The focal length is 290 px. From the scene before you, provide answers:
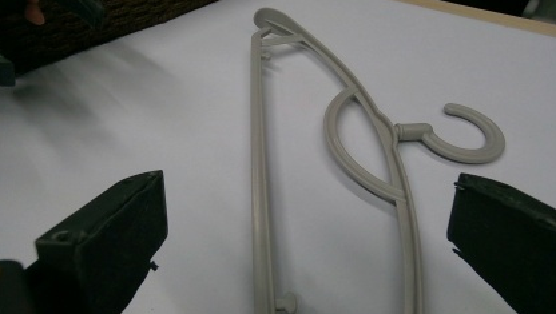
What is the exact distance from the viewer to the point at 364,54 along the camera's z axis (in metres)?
0.32

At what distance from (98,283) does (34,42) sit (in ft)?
1.23

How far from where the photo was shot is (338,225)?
0.593ft

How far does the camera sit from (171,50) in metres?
0.34

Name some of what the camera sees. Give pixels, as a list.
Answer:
- hanger [257, 165]

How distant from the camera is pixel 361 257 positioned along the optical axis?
0.17 m

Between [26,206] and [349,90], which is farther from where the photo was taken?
[349,90]

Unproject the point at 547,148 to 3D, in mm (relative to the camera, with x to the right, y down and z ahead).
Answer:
(198, -6, 213)

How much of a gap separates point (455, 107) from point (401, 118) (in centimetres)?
4.7

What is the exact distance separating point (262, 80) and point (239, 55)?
0.195ft

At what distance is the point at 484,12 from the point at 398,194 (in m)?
0.38

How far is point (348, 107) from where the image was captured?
10.11 inches

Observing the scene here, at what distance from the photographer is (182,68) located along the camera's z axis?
0.31 meters

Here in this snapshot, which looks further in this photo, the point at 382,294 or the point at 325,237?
the point at 325,237

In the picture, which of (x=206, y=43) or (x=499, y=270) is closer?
(x=499, y=270)

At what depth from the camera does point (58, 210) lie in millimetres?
199

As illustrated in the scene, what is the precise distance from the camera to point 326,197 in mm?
195

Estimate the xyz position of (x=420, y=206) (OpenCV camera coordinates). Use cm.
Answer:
(9.2, 3.2, 18.7)
